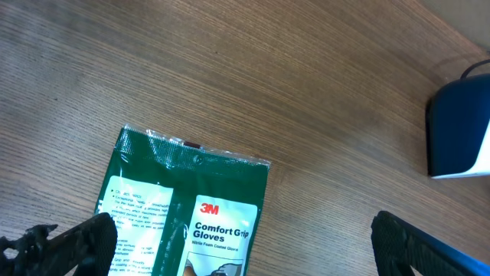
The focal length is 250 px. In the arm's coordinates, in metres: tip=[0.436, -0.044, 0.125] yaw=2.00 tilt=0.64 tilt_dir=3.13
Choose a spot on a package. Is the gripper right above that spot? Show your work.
Package: at (182, 191)
Going straight down, the gripper lands at: (199, 193)
Offset right in the image: about -0.015 m
Offset up in the image: about 0.003 m
Image right, in the arm's axes = (cos(yaw), sin(yaw)) = (cos(2.00), sin(2.00)) = (-0.416, 0.909)
Image up, in the arm's axes = (-sin(yaw), cos(yaw)) = (-0.909, -0.416)
Move = offset right * image right + offset up * image up = -0.015 * (-0.416, 0.909) + 0.003 * (-0.909, -0.416) = (0.004, -0.015) m
Target = tip + move = (0.436, -0.044) + (0.004, -0.015) = (0.440, -0.059) m
Distance to move = sqrt(0.004^2 + (-0.015)^2) = 0.016 m
Lined up (within 0.02 m)? 0.016 < 0.02, so yes
